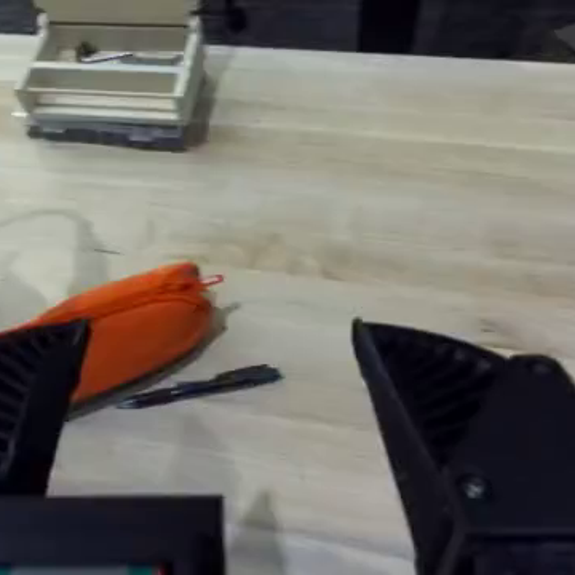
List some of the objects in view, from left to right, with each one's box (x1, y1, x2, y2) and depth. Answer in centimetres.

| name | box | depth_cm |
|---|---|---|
| beige plastic box | [16, 0, 204, 144] | 61.2 |
| dark blue pen | [117, 364, 283, 409] | 50.4 |

